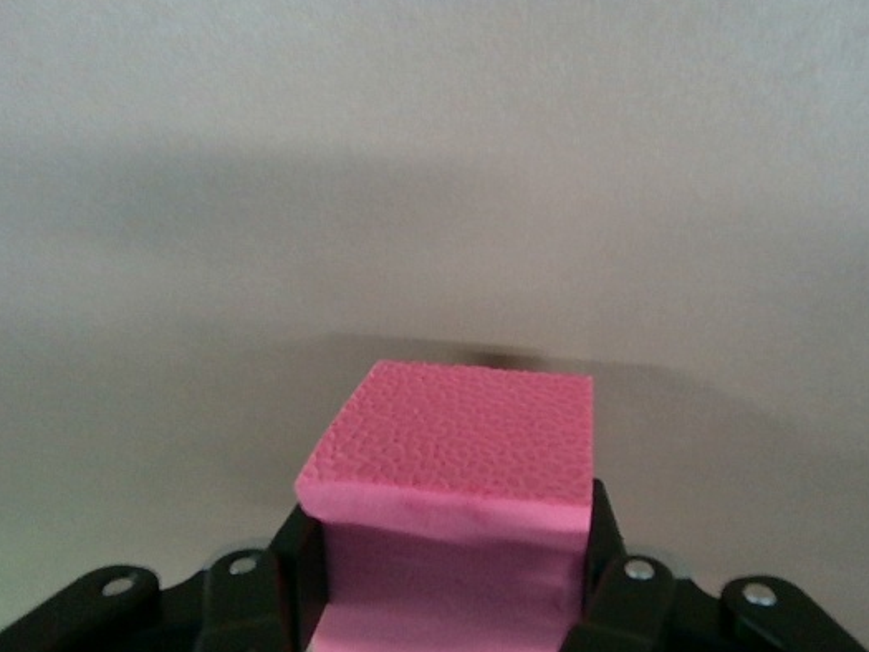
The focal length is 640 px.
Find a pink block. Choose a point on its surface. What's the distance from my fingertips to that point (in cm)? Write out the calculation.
Where the fingertips would meet: pixel (458, 529), depth: about 16.4 cm
Pink block: pixel (447, 482), depth: about 13.5 cm
Forward = object depth - fingertip depth = 13.5 - 16.4 = -2.9 cm
Right of the fingertips: about 0.0 cm
Down from the fingertips: about -2.1 cm
Straight-line distance = sqrt(forward^2 + right^2 + down^2) = sqrt((-2.9)^2 + 0.0^2 + (-2.1)^2) = 3.6 cm
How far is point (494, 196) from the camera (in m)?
0.199
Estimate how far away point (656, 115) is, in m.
0.187
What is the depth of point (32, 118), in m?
0.210
